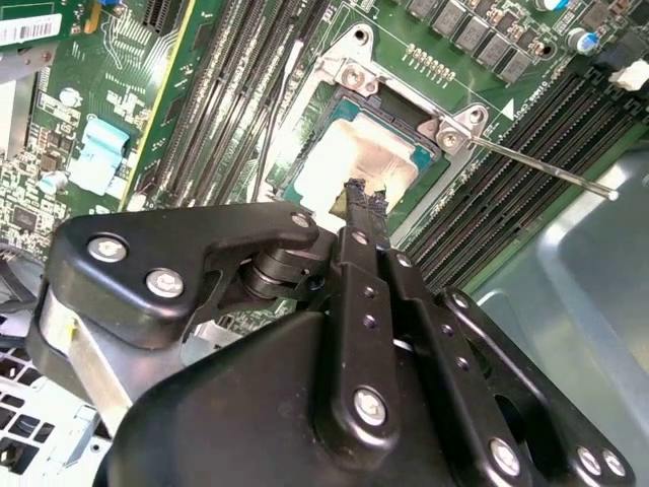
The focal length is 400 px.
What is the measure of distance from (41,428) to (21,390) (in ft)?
0.087

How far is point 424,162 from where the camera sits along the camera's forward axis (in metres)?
0.169

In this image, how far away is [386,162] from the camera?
0.549ft

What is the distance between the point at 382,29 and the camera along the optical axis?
0.147 m

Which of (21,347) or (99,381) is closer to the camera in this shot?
(99,381)

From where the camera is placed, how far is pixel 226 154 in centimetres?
17.6

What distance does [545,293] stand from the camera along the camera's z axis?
0.174 meters

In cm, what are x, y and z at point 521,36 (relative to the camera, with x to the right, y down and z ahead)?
(7.2, -7.5, 14.4)

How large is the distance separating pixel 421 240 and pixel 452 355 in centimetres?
11.3

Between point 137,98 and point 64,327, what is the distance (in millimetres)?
127

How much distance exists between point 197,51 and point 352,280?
106 mm

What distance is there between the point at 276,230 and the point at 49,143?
14.3cm

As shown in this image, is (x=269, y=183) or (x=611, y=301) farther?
(x=269, y=183)

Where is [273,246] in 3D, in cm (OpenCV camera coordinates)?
(-1.3, 0.1, 10.4)

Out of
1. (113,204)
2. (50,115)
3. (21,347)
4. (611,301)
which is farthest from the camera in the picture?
(21,347)

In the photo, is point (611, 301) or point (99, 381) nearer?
point (99, 381)

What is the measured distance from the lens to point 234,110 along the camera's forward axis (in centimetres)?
16.5

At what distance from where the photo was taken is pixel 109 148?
178mm

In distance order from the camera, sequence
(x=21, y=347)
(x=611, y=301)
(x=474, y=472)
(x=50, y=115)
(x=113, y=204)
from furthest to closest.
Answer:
(x=21, y=347) > (x=113, y=204) > (x=50, y=115) > (x=611, y=301) > (x=474, y=472)

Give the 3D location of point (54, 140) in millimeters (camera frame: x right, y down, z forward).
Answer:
(-121, -46, 180)

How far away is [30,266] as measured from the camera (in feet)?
0.799

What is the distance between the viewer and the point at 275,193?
7.27 inches

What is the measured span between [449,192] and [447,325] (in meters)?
0.098
